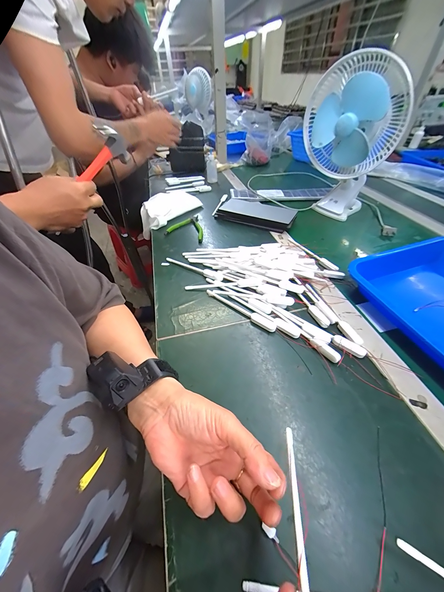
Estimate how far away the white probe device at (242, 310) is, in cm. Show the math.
Edge pixels: (207, 293), (276, 328)
True size across the line of sight ~ 13.5 cm
Size in the image = sqrt((276 - 207)**2 + (328 - 293)**2) = 77 px
Focal length ~ 220 px
Depth = focal length * true size / size in the image = 220 * 13.5 / 77 = 38.6 cm
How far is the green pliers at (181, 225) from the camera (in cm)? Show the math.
Edge pixels: (165, 232), (203, 232)
True size across the line of sight ~ 10.3 cm
Size in the image = 203 - 165 = 38 px
Depth = focal length * true size / size in the image = 220 * 10.3 / 38 = 59.6 cm
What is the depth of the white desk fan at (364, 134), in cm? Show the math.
Edge pixels: (403, 60), (313, 209)
True size across the line of sight ~ 43.1 cm
Size in the image = sqrt((403 - 313)**2 + (209 - 60)**2) = 174 px
Depth = focal length * true size / size in the image = 220 * 43.1 / 174 = 54.5 cm
